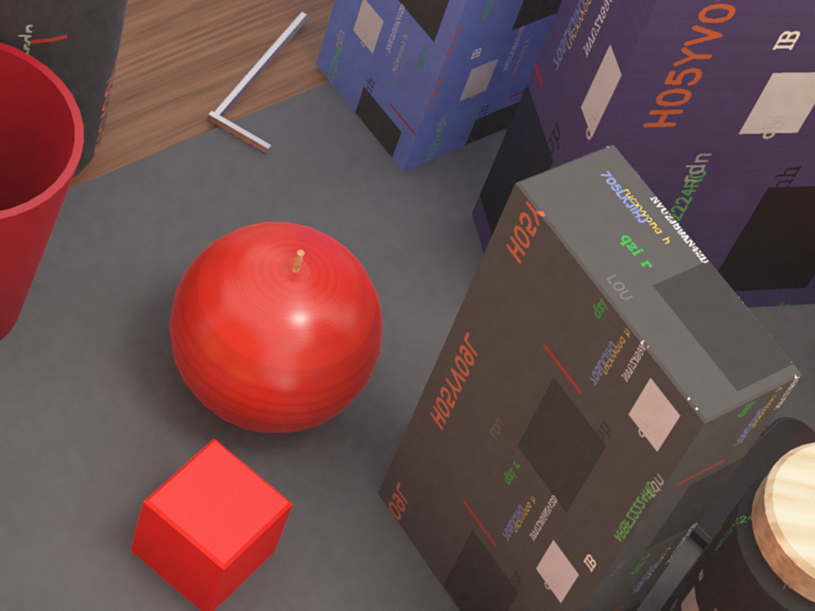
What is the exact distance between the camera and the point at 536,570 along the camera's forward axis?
2.239 feet

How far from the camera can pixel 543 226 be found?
609mm

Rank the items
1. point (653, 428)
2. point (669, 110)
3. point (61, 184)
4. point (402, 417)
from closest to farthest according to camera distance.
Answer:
point (653, 428) → point (61, 184) → point (669, 110) → point (402, 417)

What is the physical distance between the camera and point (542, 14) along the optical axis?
2.693ft

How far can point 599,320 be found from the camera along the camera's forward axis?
0.602 metres

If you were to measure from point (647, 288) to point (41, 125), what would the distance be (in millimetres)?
243

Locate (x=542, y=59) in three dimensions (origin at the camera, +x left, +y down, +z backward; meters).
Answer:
(-0.051, -0.093, -0.770)

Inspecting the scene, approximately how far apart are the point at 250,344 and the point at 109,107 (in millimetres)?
173

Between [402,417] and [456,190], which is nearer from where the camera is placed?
[402,417]

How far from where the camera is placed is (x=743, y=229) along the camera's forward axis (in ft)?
2.639

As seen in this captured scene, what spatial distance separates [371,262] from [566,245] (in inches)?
8.98

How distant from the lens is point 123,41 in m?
0.862

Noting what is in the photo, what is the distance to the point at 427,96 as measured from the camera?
819mm

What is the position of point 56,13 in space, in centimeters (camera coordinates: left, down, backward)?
(12.3, -10.2, -71.3)

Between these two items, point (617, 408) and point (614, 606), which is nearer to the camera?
point (617, 408)

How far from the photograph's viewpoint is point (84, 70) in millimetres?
750

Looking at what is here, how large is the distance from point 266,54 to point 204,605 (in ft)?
0.876
